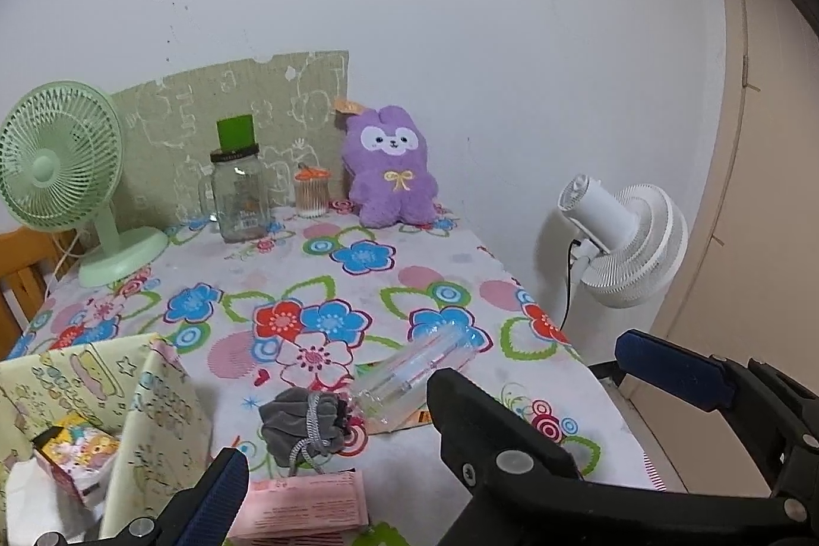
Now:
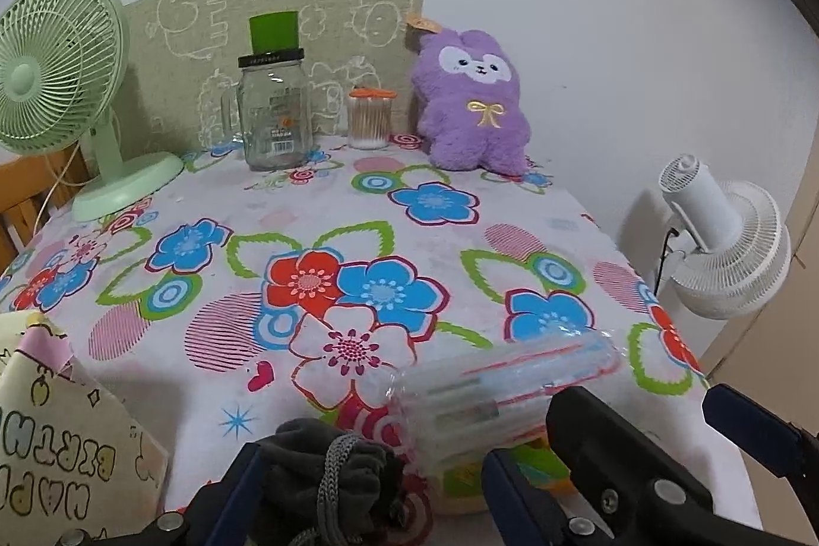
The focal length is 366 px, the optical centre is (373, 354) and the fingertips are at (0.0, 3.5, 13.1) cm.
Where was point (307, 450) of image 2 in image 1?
[297, 400]
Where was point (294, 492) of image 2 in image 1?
[292, 422]
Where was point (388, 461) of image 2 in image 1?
[340, 402]
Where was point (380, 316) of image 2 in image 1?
[329, 337]
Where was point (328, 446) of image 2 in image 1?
[308, 396]
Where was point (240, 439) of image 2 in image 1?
[255, 410]
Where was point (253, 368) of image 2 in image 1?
[256, 373]
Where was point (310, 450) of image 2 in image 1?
[298, 400]
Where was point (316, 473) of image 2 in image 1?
[303, 411]
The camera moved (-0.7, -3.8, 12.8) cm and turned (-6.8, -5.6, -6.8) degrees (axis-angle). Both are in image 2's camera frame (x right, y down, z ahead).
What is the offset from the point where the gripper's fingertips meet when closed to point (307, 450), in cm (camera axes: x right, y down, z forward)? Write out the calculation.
Match in image 1: (297, 400)
Lens distortion: small
Corrected for the turn = (297, 400) rotated by (6.8, 5.6, 6.8) degrees = (332, 349)
Disparity in y = 349 - 450 = -101 px
Pixels from centre = 349 - 354 = -5 px
Depth = (focal length * move down - pixels from centre * move ahead) / disparity = (366 * (-3.8) - (-5) * 12.8) / (-101) = (-1390.8 - (-64)) / (-101) = -1326.8 / (-101) = 13.1 cm
Right of the camera = (x - centre x) * depth / focal length = (307 - 373) * 13.1 / 366 = -2.4 cm
Down from the camera = (y - centre y) * depth / focal length = (450 - 354) * 13.1 / 366 = 3.4 cm
From the fingertips = (right, down, depth) - fingertips = (-2.4, 3.4, 13.1) - (0.0, 3.5, 13.1) = (-2.4, -0.1, 0.0) cm
Between the fingers? maybe
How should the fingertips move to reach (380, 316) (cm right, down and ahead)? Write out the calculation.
Match in image 1: (329, 337)
Lens distortion: small
Corrected for the turn = (329, 337) rotated by (6.8, 5.6, 6.8) degrees = (370, 290)
Disparity in y = 290 - 316 = -26 px
Pixels from centre = 290 - 354 = -64 px
Depth = (focal length * move down - pixels from centre * move ahead) / disparity = (366 * (-3.8) - (-64) * 12.8) / (-26) = (-1390.8 - (-819.2)) / (-26) = -571.6 / (-26) = 22.0 cm
Right of the camera = (x - centre x) * depth / focal length = (380 - 373) * 22.0 / 366 = 0.4 cm
Down from the camera = (y - centre y) * depth / focal length = (316 - 354) * 22.0 / 366 = -2.3 cm
From the fingertips = (right, down, depth) - fingertips = (0.4, -2.3, 22.0) - (0.0, 3.5, 13.1) = (0.4, -5.8, 8.9) cm
Between the fingers? no
